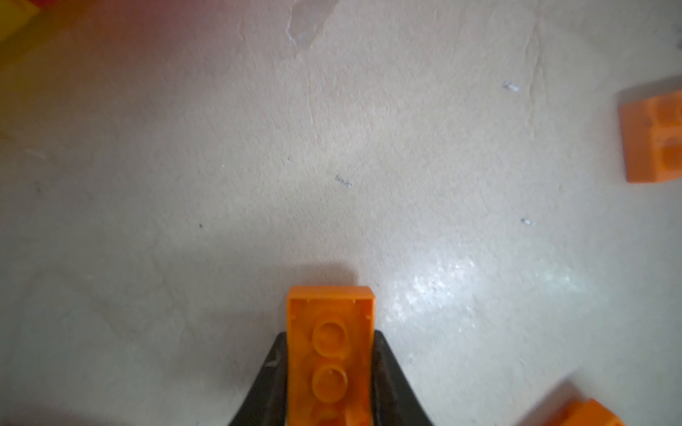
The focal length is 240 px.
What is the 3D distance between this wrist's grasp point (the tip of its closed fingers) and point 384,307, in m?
0.028

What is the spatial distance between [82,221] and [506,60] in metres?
0.181

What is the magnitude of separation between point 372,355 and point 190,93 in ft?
0.375

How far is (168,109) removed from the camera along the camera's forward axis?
0.305 feet

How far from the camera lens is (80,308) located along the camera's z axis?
9.6 centimetres

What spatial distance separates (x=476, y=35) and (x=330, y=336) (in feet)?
0.404

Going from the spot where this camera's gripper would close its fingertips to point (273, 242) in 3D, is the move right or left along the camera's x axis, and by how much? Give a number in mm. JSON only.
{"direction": "left", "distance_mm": 21}

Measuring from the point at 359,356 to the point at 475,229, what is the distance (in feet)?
0.223

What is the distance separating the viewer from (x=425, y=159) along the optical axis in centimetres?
9.9

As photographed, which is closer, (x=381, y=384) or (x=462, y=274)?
(x=381, y=384)

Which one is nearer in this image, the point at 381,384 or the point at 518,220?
the point at 381,384

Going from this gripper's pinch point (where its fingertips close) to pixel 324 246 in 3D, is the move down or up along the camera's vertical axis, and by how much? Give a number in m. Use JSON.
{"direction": "up", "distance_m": 0.035}

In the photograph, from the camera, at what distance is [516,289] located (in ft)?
0.341

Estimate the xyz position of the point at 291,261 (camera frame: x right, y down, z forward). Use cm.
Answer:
(-1.5, 2.2, 9.9)

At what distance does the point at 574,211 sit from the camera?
10.3 cm

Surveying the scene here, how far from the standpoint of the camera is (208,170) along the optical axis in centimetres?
9.5

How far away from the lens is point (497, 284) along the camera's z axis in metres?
0.103

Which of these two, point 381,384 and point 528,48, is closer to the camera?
point 381,384

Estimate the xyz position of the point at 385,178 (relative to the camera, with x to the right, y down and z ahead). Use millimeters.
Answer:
(24, -10, 98)

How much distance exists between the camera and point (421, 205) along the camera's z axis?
0.100 metres

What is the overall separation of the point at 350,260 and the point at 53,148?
0.123 metres

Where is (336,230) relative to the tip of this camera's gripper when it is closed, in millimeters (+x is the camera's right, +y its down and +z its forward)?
(4, -41, 5)

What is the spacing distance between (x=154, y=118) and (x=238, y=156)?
3.5 cm

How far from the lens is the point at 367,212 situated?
0.099m

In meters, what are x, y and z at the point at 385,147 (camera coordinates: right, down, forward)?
(0.024, -0.022, 0.098)
